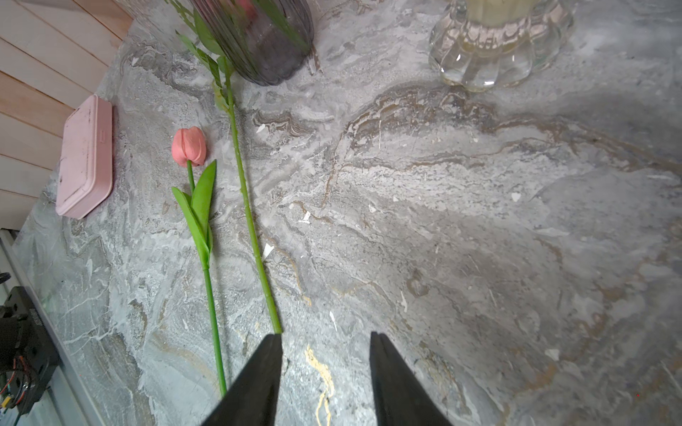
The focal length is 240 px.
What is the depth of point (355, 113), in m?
0.226
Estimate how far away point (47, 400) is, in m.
0.298
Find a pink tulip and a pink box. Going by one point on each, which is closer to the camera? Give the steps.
Pink tulip: pixel (188, 146), depth ≈ 27.2 cm
Pink box: pixel (86, 158), depth ≈ 36.5 cm
Depths: 27.2 < 36.5
Closer: pink tulip
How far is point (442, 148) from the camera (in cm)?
18.5
